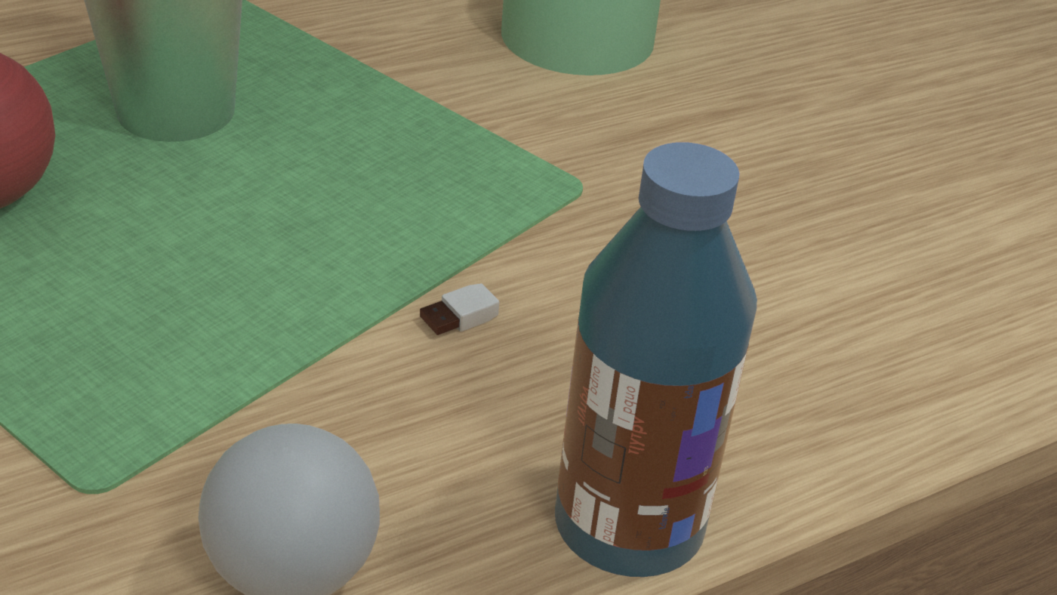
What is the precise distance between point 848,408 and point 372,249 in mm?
228

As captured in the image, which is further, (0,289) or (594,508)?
(0,289)

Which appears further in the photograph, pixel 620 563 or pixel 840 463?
pixel 840 463

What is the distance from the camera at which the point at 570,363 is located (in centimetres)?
59.7

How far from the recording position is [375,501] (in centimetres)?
47.4

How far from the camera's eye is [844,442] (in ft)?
1.875

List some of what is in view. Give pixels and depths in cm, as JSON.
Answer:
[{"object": "bottle", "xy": [656, 370], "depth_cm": 44.4}]

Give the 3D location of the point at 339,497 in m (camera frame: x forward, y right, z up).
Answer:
(0.457, -0.063, -0.066)

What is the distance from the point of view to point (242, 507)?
451 mm

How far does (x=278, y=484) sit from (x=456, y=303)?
174 millimetres

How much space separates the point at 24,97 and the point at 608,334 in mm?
320

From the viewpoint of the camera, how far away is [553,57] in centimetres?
78.6

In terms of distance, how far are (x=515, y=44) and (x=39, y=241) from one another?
0.299 metres

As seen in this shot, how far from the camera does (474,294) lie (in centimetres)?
61.4

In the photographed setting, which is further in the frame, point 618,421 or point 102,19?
point 102,19

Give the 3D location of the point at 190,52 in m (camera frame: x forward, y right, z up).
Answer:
(0.669, -0.164, 0.119)

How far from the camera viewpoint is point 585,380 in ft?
1.533

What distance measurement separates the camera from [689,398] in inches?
17.82
